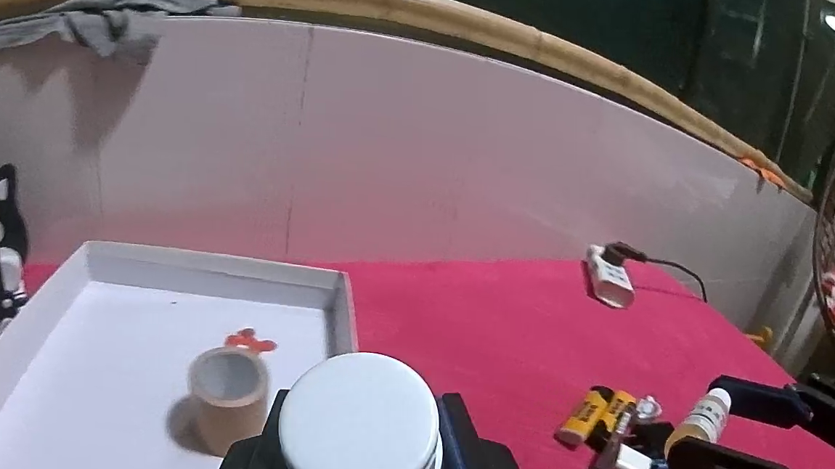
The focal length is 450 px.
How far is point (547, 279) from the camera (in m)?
0.544
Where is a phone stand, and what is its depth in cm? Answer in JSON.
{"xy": [11, 221], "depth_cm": 30.2}
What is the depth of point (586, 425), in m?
0.305
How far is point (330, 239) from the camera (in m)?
0.474
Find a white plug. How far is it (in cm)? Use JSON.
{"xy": [629, 466], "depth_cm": 26.0}
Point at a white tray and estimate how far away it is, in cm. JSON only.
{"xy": [346, 319], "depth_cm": 34.7}
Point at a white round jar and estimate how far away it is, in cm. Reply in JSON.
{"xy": [360, 442], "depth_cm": 7.9}
